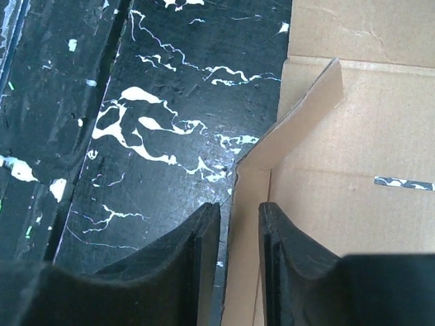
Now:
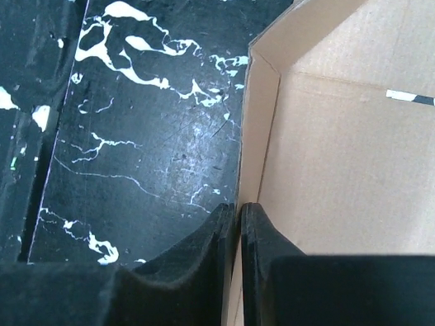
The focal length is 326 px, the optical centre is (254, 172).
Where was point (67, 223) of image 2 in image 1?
hidden
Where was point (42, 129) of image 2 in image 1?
[58, 200]
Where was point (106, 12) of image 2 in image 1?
[122, 96]
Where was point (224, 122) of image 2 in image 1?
[227, 197]
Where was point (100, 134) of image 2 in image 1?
[110, 206]
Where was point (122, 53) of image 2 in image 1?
[135, 132]
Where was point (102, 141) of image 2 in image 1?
[112, 213]
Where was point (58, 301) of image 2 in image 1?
on the gripper
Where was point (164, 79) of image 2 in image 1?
[172, 156]
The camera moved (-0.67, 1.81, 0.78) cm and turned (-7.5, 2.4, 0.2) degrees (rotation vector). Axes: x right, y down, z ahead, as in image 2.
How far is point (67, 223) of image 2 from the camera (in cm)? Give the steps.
Same point in image 1: hidden, so can't triangulate
Estimated depth ≈ 20.2 cm
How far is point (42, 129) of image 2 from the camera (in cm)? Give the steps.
Same point in image 1: (58, 200)
Lens distortion: small
Corrected for the turn = (58, 200) rotated by (7.5, -2.4, -0.2) degrees = (40, 158)
Parallax in y = 158 − 129 = 29 px
Pixels from centre = 158 − 172 = -14 px
Depth = (focal length × move down − pixels from centre × move ahead) ÷ parallax = (326 × 1.81 − (-14) × 0.78) ÷ 29 = (590.06 − (-10.92)) ÷ 29 = 600.98 ÷ 29 = 20.7 cm
